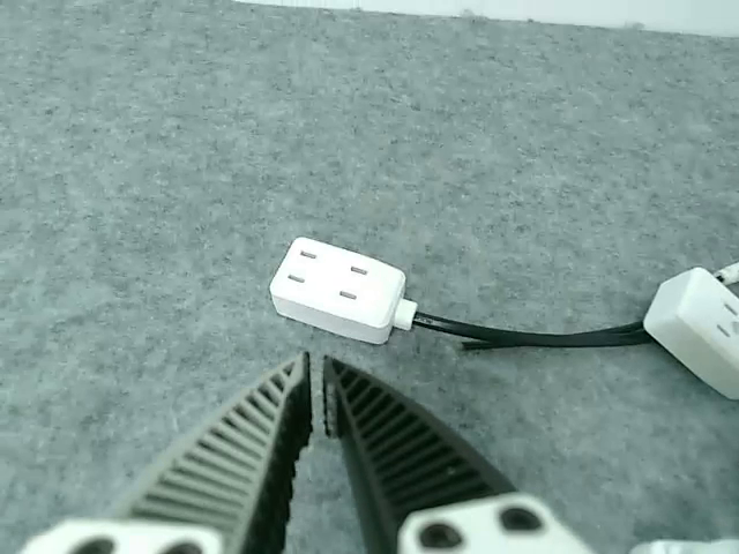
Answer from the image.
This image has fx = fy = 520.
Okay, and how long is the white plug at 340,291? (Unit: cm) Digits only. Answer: 5.7
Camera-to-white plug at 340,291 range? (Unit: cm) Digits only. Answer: 20.2
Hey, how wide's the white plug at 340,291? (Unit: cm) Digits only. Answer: 3.3
